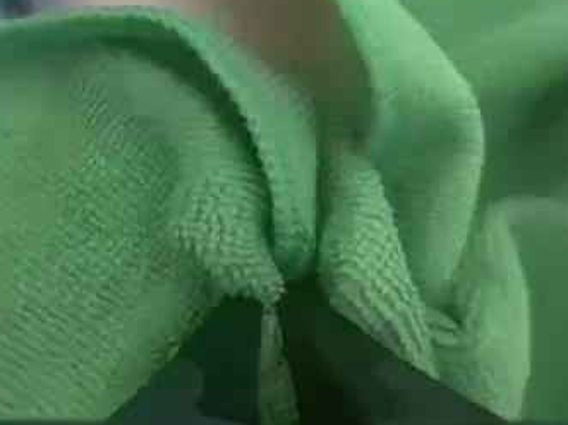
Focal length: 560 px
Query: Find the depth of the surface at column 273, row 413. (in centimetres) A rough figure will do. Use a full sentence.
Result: From the lens, the surface at column 273, row 413 is about 9 centimetres away.
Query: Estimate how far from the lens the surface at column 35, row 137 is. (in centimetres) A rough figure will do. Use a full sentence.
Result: The distance between the lens and the surface at column 35, row 137 is 10 centimetres.
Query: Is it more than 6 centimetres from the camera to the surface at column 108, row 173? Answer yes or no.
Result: Yes
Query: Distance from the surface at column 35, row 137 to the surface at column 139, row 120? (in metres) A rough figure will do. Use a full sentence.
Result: The distance from the surface at column 139, row 120 to the surface at column 35, row 137 is 0.02 metres.
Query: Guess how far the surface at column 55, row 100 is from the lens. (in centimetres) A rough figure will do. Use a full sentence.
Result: The range from the camera to the surface at column 55, row 100 is 10 centimetres.
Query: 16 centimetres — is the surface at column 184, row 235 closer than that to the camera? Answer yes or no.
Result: Yes
